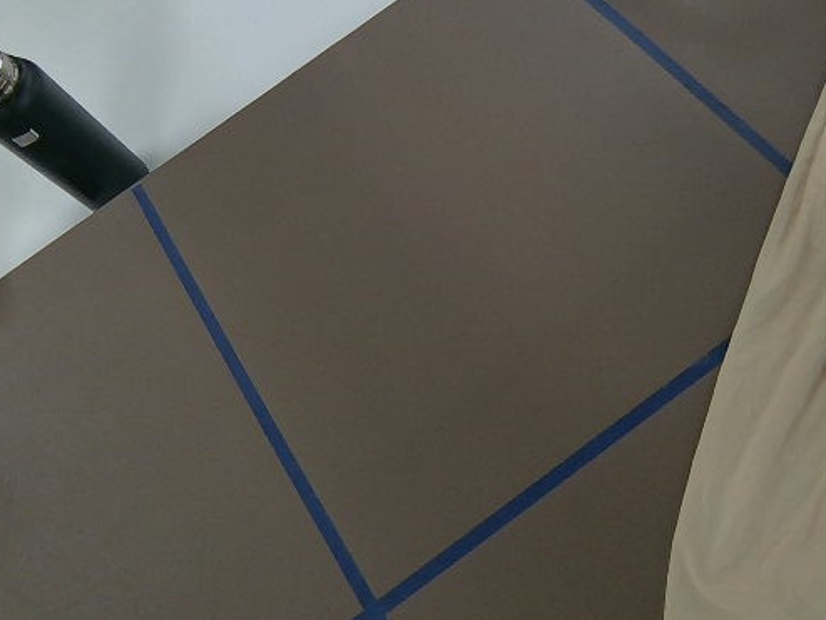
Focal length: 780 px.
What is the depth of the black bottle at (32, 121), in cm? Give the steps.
True size ≈ 6.6 cm
Opposite edges: (9, 148), (62, 90)
Size in the image = sqrt((62 - 9)^2 + (148 - 90)^2) = 79 px
Depth = focal length * true size / size in the image = 780 * 6.6 / 79 = 65.2 cm
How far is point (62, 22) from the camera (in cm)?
93.8
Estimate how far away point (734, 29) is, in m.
0.60
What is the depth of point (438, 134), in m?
0.62
